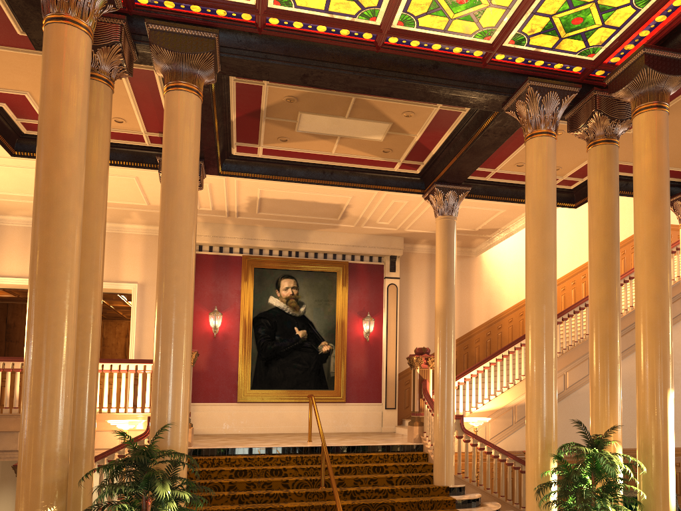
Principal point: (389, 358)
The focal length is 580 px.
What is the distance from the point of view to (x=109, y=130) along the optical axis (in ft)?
18.3

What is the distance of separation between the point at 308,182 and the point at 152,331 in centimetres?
593

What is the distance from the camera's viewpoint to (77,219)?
4.65 m

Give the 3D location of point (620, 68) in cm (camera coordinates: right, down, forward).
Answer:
(245, -309, 616)

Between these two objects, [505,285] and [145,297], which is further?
[505,285]

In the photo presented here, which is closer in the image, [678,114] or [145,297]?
[678,114]

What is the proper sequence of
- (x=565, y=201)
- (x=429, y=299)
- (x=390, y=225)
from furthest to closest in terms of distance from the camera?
(x=429, y=299), (x=390, y=225), (x=565, y=201)

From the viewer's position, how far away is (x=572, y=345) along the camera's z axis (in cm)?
1219

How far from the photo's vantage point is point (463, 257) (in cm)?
1529

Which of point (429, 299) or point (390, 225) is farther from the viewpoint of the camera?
point (429, 299)

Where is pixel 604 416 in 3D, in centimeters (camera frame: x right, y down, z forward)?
(250, 66, 657)

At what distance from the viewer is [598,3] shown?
5.63 meters

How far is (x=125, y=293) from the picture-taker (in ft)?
44.8

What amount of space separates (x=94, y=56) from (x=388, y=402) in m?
9.99

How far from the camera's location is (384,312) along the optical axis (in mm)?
14329

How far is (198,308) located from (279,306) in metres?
1.84

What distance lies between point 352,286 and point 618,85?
8.76m

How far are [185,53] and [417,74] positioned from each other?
8.14 ft

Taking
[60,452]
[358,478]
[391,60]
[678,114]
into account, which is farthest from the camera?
[358,478]

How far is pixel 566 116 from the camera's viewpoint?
717 centimetres

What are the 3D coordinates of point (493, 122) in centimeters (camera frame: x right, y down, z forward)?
(135, -304, 746)

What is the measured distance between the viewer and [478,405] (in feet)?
36.2

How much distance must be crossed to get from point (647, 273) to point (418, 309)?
30.1 feet
